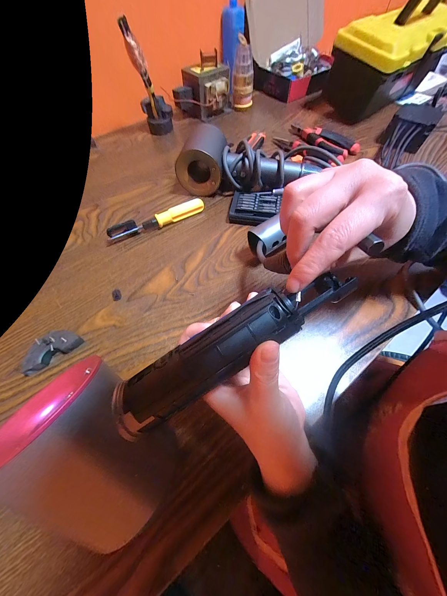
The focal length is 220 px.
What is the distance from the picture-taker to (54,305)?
28.0cm

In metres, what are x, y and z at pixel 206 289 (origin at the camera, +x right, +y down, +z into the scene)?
(-0.023, -0.011, 0.290)

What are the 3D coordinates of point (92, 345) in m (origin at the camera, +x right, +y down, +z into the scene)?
(-0.154, 0.056, 0.254)

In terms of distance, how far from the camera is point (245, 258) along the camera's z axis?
0.315 m

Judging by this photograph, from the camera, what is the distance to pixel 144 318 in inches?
10.67

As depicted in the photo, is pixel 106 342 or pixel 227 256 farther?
pixel 227 256

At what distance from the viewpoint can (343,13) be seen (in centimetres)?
53.6

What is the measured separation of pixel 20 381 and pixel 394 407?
391 mm

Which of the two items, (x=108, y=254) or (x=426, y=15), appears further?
(x=426, y=15)

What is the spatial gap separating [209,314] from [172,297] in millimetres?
56

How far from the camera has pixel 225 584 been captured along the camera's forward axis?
0.314 metres

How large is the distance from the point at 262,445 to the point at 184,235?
11.49 inches

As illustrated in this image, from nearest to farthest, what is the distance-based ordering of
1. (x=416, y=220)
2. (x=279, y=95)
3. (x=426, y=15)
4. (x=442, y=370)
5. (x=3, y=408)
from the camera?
(x=416, y=220)
(x=442, y=370)
(x=3, y=408)
(x=426, y=15)
(x=279, y=95)

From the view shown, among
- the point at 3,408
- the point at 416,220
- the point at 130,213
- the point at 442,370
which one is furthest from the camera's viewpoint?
the point at 130,213

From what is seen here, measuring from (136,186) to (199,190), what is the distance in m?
0.126

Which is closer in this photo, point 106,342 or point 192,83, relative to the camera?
point 106,342

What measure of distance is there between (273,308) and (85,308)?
0.834 ft

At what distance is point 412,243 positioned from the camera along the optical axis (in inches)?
6.52

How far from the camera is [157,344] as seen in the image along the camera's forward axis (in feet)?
0.837

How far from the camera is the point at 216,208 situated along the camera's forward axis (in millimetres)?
371

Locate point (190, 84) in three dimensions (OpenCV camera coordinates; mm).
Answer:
(-74, -483, 489)

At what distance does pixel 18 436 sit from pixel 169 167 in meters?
0.457

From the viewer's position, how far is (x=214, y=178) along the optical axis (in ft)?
1.174
